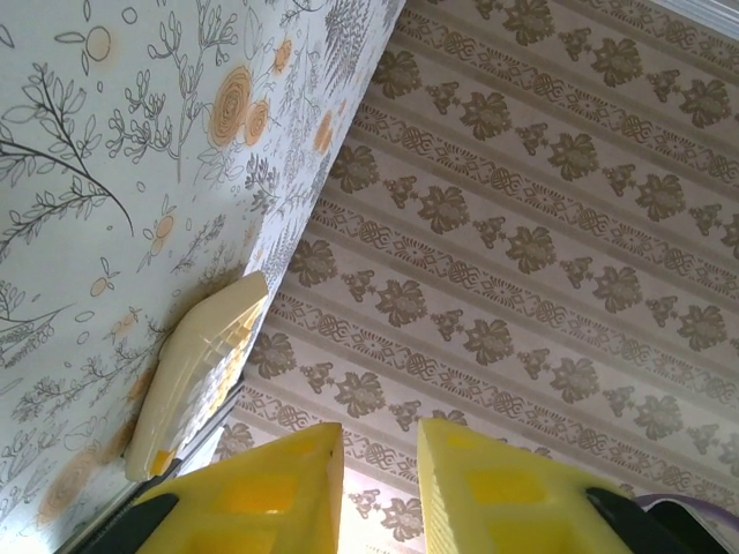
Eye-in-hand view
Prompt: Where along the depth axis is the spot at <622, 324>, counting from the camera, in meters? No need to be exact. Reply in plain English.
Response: From the lens, the spot at <622, 324> is about 0.63 m away.

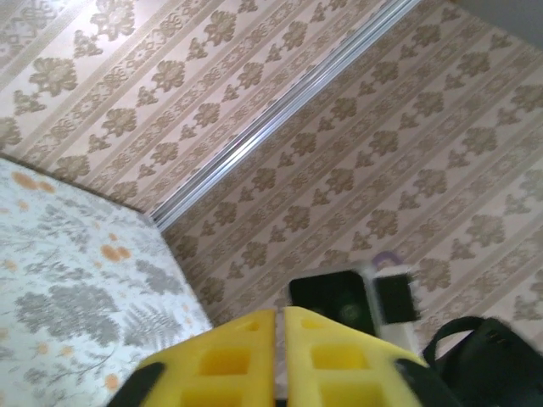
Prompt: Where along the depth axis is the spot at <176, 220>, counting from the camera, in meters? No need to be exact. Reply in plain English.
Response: From the lens, the spot at <176, 220> is about 0.91 m away.

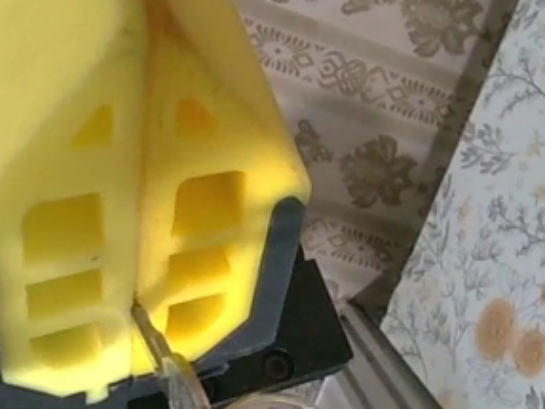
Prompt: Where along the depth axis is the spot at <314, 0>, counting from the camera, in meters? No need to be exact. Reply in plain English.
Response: From the lens, the spot at <314, 0> is about 0.63 m away.

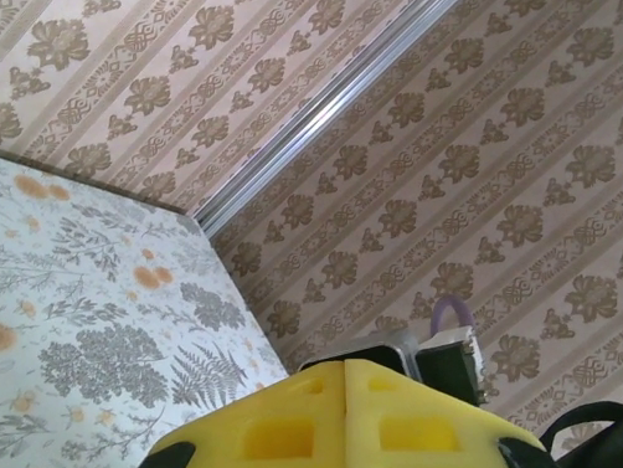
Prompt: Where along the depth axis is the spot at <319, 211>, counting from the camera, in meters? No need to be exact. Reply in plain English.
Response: From the lens, the spot at <319, 211> is about 0.88 m away.

